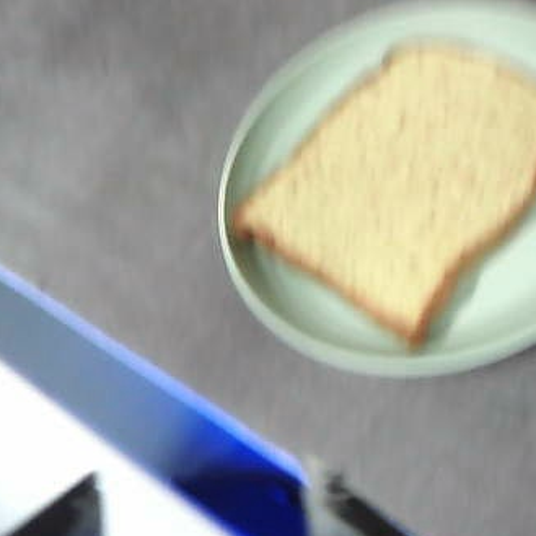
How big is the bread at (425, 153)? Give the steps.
Physical size ≈ 13.5 cm
Edges: (324, 281), (498, 62)
Size in the image = √((498 − 324)² + (281 − 62)²) = 280 px
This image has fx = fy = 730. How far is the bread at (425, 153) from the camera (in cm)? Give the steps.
Distance = focal length × physical size ÷ size in the image = 730 × 13.5 ÷ 280 = 35.2 cm
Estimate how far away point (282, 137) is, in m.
0.401
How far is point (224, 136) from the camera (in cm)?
42.7
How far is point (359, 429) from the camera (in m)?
0.349
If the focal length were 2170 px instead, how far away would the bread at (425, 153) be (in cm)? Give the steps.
Distance = focal length × physical size ÷ size in the image = 2170 × 13.5 ÷ 280 = 104.6 cm
